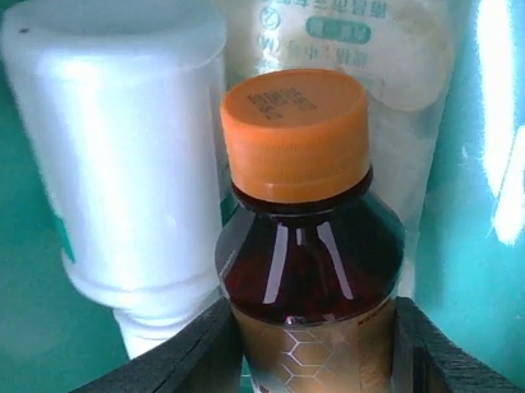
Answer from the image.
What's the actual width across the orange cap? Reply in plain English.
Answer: 2.4 centimetres or so.
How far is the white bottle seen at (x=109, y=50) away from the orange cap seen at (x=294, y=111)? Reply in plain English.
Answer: About 3.6 centimetres.
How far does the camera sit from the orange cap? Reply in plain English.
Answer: The depth is 9.3 centimetres.
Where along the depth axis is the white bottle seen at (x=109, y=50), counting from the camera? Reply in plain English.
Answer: It's 9.8 centimetres away.
